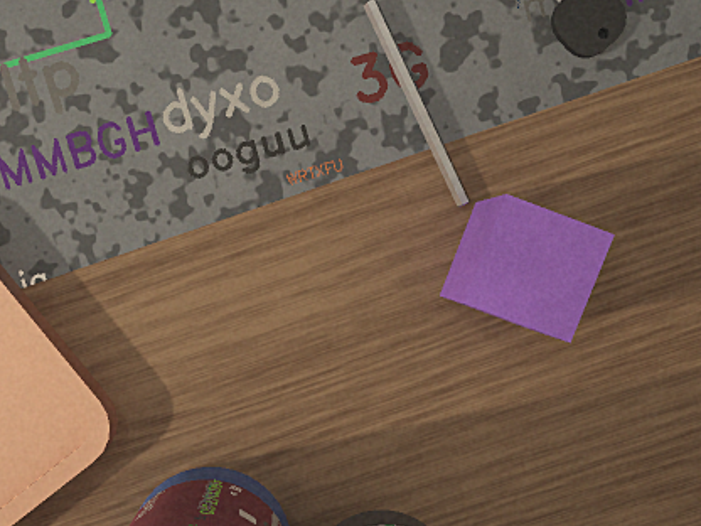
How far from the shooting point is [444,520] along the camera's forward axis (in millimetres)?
262

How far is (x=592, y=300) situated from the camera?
0.869ft

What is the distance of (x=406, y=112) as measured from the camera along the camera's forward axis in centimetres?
25.8

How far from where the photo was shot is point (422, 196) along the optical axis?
25.9cm

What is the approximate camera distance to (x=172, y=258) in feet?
0.826

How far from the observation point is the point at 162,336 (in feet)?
0.827

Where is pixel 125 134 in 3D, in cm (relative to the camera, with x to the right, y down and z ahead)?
(-8.4, -4.8, 25.0)

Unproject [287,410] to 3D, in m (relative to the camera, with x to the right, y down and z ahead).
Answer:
(-0.024, 0.057, 0.256)

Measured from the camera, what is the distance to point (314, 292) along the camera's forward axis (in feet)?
0.841

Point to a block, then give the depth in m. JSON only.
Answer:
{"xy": [526, 265], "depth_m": 0.224}

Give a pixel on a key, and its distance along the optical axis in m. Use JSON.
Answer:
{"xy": [572, 2], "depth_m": 0.259}

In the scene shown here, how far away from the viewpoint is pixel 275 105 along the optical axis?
254 mm
